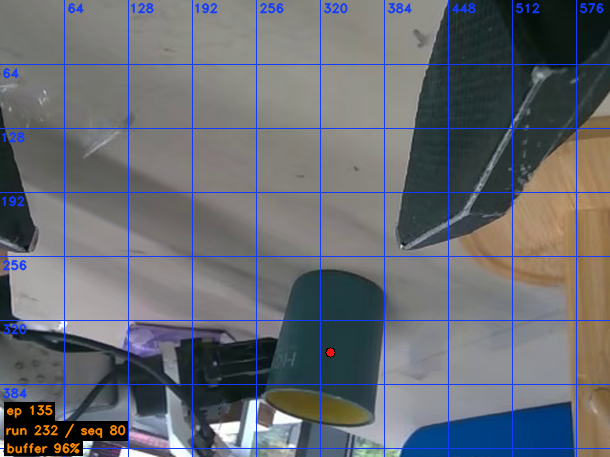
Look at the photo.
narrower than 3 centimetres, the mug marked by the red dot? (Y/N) N.
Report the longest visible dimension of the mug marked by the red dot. 11.3 centimetres.
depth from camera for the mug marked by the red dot 34.7 centimetres.
